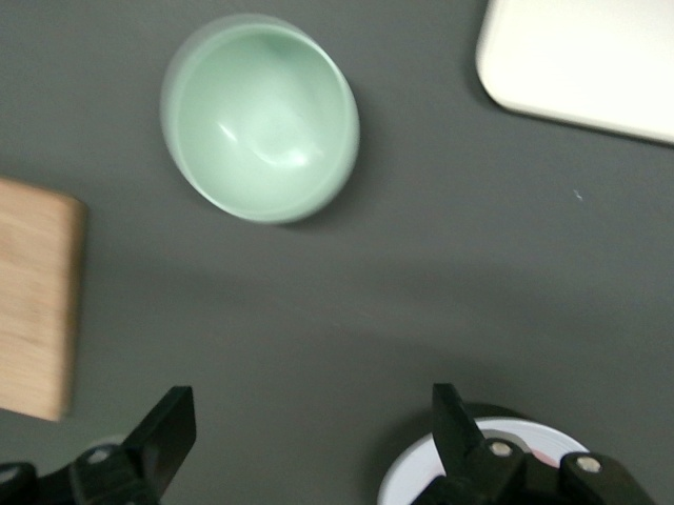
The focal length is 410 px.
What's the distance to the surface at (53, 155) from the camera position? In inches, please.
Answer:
approx. 14.2in
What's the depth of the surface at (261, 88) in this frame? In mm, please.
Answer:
approx. 327mm
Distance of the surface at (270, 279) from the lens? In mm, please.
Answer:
approx. 378mm
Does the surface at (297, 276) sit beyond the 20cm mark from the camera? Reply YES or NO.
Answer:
YES
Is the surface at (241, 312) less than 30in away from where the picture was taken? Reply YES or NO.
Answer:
YES
